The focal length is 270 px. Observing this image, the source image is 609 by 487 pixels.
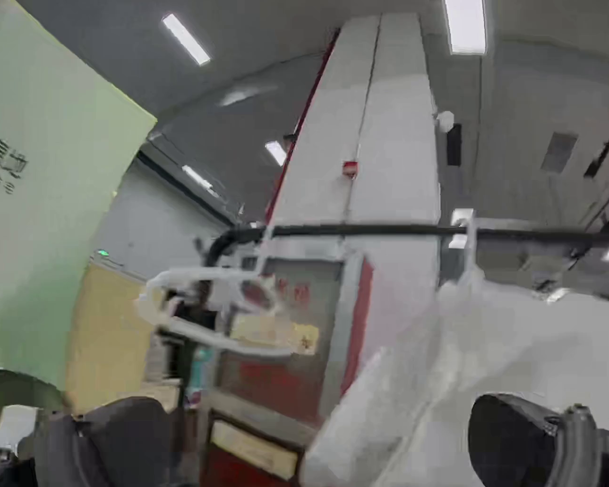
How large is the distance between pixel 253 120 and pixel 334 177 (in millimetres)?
3369

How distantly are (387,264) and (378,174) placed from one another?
1.974 ft

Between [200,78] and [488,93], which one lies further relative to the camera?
[200,78]

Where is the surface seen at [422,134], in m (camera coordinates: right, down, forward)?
(0.752, -0.727, 1.557)

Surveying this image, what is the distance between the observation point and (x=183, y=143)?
516.4 cm

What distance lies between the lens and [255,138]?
4833 mm

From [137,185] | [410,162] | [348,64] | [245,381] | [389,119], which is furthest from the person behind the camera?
[137,185]

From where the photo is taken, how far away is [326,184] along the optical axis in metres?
1.72

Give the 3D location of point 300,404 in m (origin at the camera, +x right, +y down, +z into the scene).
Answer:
(-0.025, 0.656, 0.967)

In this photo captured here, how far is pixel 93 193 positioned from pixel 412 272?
1458 mm

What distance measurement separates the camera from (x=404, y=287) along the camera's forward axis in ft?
3.90

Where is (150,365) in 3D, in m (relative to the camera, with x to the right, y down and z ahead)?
(-0.740, 0.552, 1.047)

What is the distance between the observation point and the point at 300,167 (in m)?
1.93

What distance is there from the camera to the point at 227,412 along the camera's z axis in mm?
1106

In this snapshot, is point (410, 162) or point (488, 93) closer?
point (410, 162)

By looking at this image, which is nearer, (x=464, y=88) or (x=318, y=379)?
(x=318, y=379)

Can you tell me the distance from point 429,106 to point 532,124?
240.1 cm

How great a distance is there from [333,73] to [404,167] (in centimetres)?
157.6

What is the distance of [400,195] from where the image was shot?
143.2cm

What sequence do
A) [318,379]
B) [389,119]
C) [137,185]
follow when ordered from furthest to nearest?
[137,185], [389,119], [318,379]

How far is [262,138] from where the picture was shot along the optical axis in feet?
15.78

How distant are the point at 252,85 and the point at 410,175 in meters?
3.85

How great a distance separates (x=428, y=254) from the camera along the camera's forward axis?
47.53 inches
